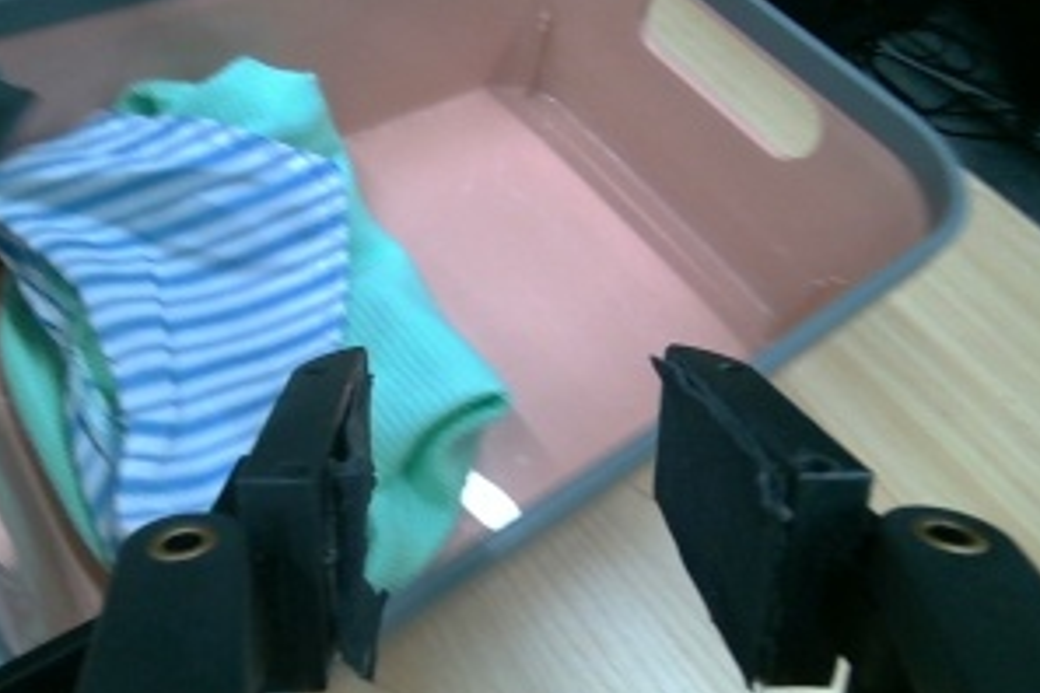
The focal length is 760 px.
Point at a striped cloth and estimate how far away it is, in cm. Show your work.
Pixel: (166, 222)
Opposite edges: (57, 348), (343, 236)
Span in the image = √((343 - 57)² + (348 - 236)²) = 307 px
True span ≈ 9.0 cm
Depth = focal length × true span / span in the image = 760 × 9.0 / 307 = 22.3 cm
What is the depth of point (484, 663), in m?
0.213
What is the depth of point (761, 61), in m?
0.256
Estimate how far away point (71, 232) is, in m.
0.225
